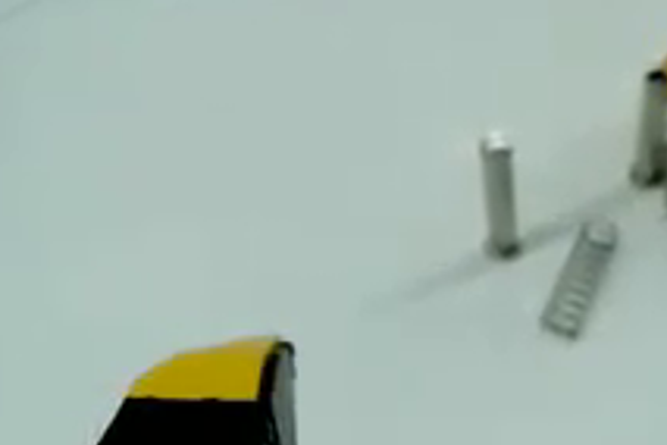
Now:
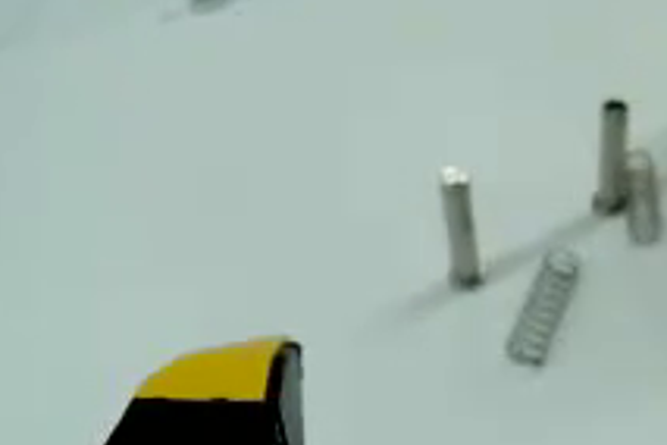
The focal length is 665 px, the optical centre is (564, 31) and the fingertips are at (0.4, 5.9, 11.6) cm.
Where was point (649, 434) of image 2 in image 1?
out of view
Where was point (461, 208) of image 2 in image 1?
[502, 174]
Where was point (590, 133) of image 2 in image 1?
[631, 102]
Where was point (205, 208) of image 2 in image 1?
[229, 177]
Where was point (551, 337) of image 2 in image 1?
[586, 309]
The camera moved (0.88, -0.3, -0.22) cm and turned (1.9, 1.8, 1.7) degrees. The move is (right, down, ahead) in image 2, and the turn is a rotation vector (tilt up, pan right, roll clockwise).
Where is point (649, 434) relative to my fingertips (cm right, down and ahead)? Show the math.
Same point in image 1: out of view, so can't triangulate
Depth ≈ 20.2 cm
Right of the camera ≈ 3.0 cm
Down from the camera ≈ 14.1 cm
From the fingertips = (right, down, depth) − fingertips = (3.0, 14.1, 20.2) − (0.4, 5.9, 11.6) = (2.6, 8.2, 8.6) cm
Is that point where the fingertips would close? no
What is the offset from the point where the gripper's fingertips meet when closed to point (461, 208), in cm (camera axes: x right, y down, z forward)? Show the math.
Same point in image 1: (502, 174)
Lens distortion: too large to triangulate
Depth ≈ 24.2 cm
Right of the camera ≈ -3.8 cm
Down from the camera ≈ 6.6 cm
From the fingertips = (right, down, depth) − fingertips = (-3.8, 6.6, 24.2) − (0.4, 5.9, 11.6) = (-4.2, 0.7, 12.6) cm
Is that point where the fingertips would close? no
